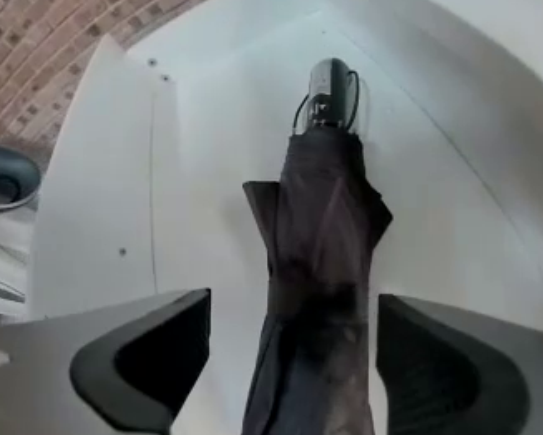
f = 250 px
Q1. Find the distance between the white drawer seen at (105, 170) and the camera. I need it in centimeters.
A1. It's roughly 21.2 centimeters from the lens.

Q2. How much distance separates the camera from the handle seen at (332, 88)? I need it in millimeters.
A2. It's roughly 176 millimeters from the lens.

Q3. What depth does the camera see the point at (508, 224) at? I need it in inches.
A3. It's roughly 5.1 inches from the lens.

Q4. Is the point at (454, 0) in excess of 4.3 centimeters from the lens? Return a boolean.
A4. true

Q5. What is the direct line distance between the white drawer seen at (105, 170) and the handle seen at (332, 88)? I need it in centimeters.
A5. roughly 21.6 centimeters

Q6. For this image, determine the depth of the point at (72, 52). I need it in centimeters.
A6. That's 59.8 centimeters.

